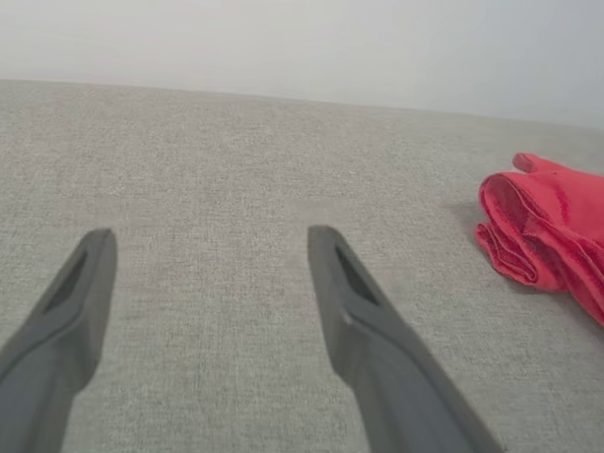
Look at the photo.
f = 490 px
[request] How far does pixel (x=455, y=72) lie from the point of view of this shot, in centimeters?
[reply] Depth: 69.9cm.
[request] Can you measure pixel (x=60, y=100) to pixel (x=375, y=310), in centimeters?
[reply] Somewhere around 41.7cm.
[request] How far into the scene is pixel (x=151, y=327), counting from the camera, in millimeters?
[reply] Somewhere near 226mm.
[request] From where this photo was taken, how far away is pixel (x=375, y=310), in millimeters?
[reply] Close to 82mm.
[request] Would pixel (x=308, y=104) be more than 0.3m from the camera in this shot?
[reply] Yes.
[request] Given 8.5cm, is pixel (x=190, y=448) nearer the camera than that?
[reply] No.
